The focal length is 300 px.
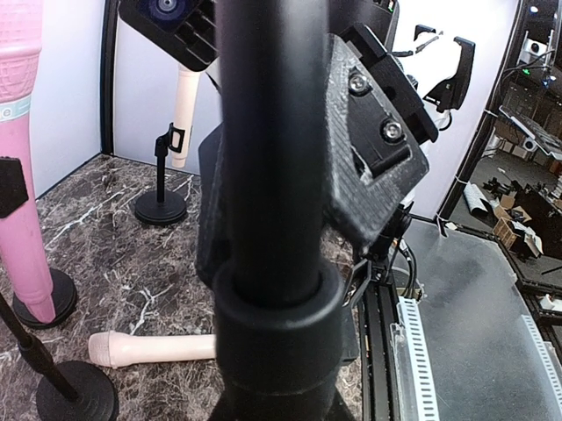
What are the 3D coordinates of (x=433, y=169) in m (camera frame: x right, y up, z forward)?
(0.428, 0.112, 0.726)

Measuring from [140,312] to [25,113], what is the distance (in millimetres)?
357

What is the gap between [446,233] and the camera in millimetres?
762

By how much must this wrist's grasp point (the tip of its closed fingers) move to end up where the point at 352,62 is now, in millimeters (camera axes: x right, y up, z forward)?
(26, 107, 3)

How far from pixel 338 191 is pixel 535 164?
19.612 ft

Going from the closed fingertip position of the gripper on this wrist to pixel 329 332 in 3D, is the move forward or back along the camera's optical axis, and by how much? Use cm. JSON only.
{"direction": "back", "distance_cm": 5.2}

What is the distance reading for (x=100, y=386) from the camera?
0.277m

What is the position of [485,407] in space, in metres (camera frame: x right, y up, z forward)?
(0.345, -0.319, 0.333)

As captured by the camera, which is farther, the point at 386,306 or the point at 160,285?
the point at 386,306

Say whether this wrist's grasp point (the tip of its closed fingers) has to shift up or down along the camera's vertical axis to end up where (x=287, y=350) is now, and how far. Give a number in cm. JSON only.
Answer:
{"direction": "up", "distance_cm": 3.5}

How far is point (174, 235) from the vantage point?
55.2 centimetres

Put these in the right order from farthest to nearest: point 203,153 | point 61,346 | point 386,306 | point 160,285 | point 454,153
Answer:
point 454,153, point 386,306, point 160,285, point 61,346, point 203,153

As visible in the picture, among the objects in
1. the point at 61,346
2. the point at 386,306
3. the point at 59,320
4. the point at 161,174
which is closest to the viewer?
the point at 61,346

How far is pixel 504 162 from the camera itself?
391.5 cm

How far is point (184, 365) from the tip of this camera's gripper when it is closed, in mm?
318

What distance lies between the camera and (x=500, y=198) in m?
3.022

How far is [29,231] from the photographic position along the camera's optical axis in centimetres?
13.8

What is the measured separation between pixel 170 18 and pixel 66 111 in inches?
27.45

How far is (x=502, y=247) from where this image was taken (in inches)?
30.34

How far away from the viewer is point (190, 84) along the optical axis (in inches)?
17.42

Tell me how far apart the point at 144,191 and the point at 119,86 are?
1.130ft

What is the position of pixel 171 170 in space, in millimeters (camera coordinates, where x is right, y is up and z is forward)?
(-266, 107, 750)

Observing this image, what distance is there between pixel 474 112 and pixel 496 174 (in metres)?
4.114

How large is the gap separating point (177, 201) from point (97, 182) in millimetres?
226

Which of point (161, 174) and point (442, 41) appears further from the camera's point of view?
point (161, 174)

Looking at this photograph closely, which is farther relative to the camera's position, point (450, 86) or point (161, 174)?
point (161, 174)

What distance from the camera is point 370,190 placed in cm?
7.1
